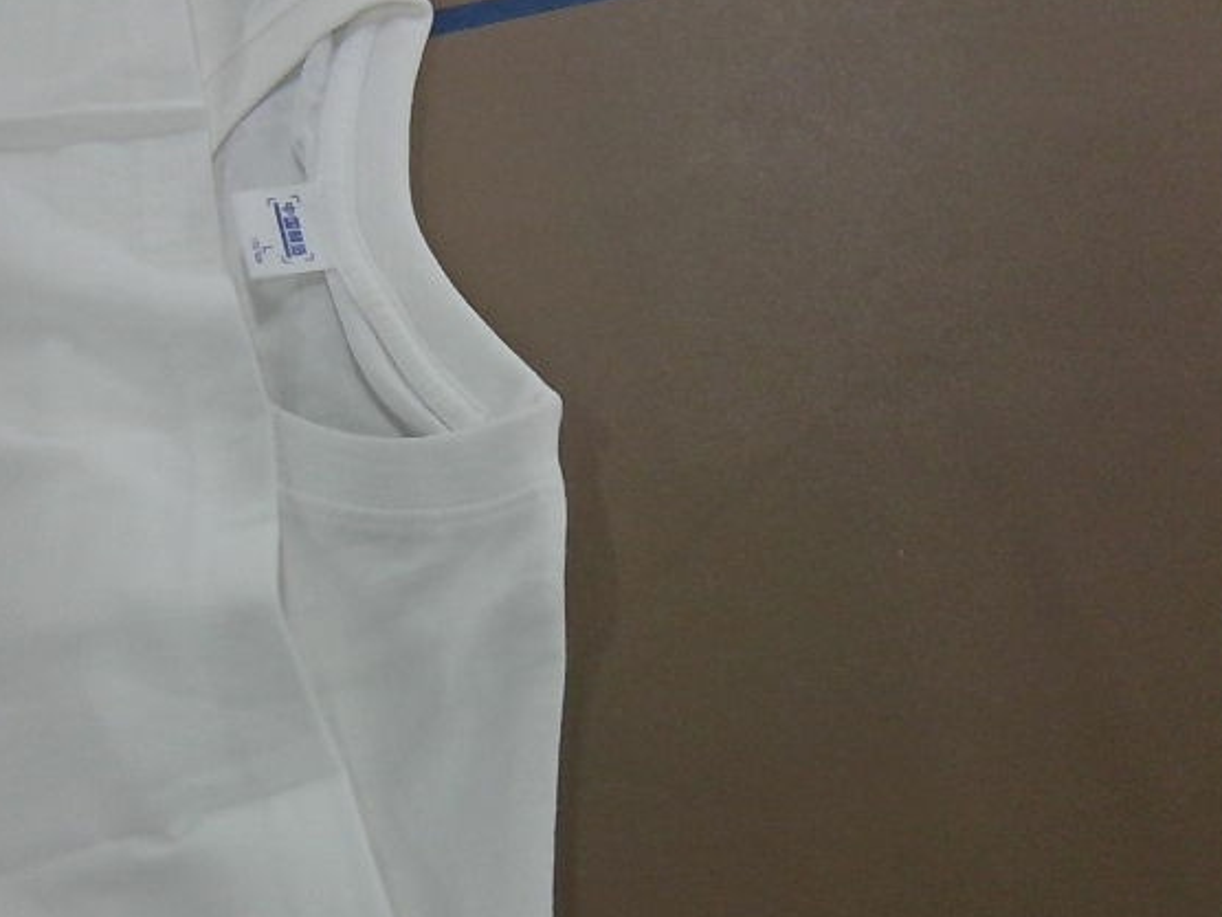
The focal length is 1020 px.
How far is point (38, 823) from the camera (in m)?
0.25
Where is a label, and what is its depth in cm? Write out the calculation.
Pixel: (271, 214)
Opposite edges: (238, 237), (310, 227)
Apparent size = √((310 - 238)² + (237 - 227)²) = 73 px
True size ≈ 2.3 cm
Distance from the camera = focal length × true size / apparent size = 1020 × 2.3 / 73 = 32.1 cm
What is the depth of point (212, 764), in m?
0.24
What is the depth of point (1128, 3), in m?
0.29
